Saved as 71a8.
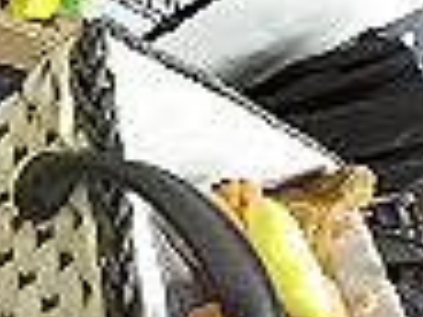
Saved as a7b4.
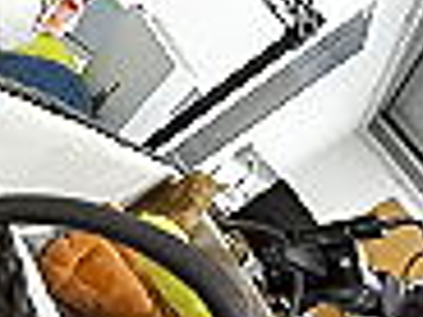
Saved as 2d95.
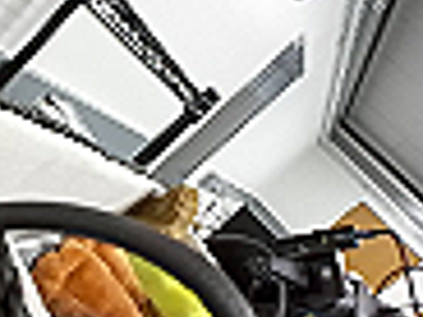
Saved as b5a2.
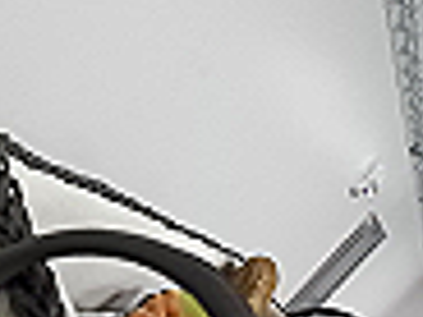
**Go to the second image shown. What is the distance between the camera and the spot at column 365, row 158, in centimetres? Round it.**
417

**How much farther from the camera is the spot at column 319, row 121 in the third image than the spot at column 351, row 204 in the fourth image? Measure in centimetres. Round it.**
206

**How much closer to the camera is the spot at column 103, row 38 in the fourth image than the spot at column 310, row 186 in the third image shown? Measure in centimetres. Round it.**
370

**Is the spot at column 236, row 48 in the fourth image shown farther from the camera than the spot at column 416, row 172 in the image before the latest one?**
no

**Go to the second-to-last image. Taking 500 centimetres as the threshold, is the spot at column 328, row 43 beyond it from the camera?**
no

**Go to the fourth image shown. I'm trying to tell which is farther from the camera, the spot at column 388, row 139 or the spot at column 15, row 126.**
spot at column 388, row 139

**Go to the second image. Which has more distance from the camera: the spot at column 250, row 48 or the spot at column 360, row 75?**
spot at column 360, row 75

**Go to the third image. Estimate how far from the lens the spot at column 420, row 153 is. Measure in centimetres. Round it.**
363

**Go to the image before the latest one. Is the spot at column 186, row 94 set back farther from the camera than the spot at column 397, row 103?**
no

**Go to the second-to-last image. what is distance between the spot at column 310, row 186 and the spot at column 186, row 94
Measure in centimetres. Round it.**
373

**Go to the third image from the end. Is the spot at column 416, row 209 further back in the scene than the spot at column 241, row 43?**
yes

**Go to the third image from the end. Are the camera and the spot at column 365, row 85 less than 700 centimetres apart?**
yes

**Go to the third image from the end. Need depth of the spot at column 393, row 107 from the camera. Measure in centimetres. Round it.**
419

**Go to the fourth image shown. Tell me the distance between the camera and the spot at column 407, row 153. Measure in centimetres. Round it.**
155

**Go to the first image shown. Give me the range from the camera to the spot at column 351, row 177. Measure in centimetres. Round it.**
47

